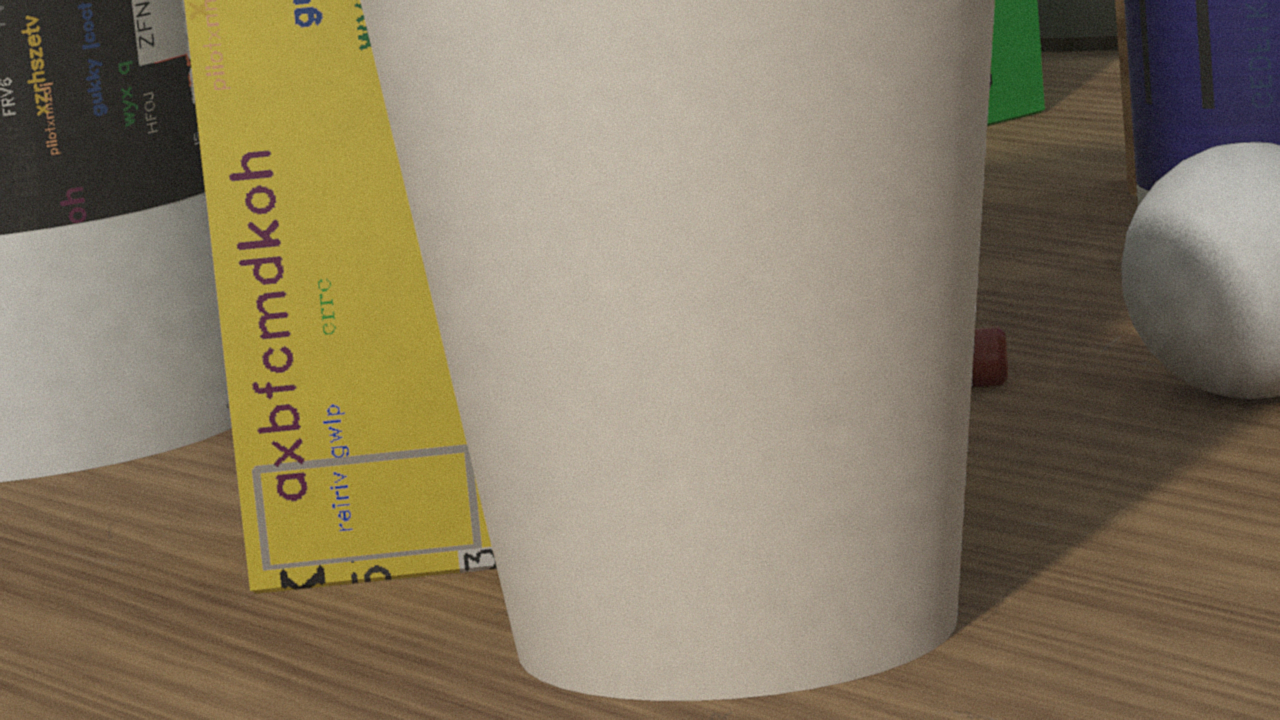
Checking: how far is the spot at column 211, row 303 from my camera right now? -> The distance from the camera to the spot at column 211, row 303 comes out to 72.5 centimeters.
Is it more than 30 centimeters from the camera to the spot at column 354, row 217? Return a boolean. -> true
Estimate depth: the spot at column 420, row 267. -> The spot at column 420, row 267 lies at roughly 61.4 centimeters from the camera.
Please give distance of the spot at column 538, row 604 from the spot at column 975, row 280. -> As the crow flies, the spot at column 538, row 604 to the spot at column 975, row 280 is 7.0 centimeters.
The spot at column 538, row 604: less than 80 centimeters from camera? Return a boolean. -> true
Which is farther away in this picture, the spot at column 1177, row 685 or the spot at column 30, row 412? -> Measured from the camera, the farther of the spot at column 1177, row 685 and the spot at column 30, row 412 is the spot at column 30, row 412.
